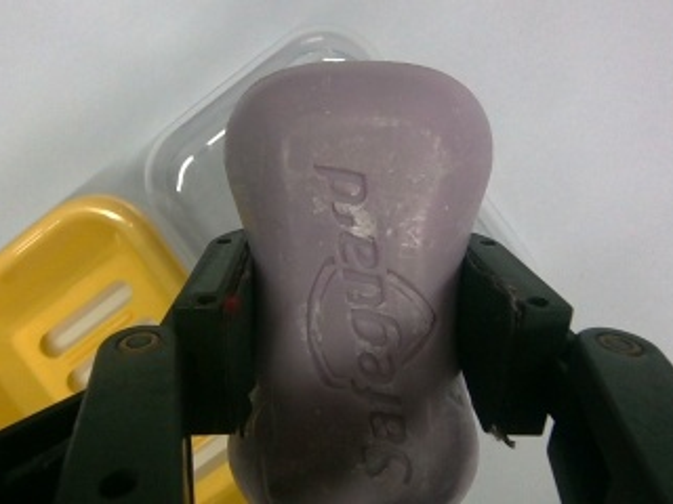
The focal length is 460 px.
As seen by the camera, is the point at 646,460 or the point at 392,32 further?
the point at 392,32

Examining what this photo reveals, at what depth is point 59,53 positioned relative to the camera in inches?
6.76

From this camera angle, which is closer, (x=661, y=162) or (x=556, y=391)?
(x=556, y=391)

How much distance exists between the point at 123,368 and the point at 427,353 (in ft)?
0.149

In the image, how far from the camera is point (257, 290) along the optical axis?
3.06 inches

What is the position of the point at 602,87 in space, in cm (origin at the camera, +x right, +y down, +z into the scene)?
(10.1, -6.3, 17.9)

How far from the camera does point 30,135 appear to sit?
0.565 feet

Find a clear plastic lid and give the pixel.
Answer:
(211, 137)

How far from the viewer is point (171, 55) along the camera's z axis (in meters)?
0.173

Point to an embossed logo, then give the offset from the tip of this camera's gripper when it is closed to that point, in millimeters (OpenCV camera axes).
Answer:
(358, 284), offset (0, -2, -43)

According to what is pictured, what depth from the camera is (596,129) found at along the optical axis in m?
0.179

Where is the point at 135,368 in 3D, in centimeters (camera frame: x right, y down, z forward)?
(-2.8, 1.6, 6.1)

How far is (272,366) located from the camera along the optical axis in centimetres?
7.4

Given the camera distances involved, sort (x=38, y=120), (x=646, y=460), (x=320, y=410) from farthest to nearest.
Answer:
1. (x=38, y=120)
2. (x=320, y=410)
3. (x=646, y=460)

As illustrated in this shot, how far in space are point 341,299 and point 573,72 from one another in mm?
160

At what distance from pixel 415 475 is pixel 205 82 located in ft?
0.514

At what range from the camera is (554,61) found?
17.8 centimetres

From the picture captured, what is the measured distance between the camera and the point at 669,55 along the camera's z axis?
180 millimetres

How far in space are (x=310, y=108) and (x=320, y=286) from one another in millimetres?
27
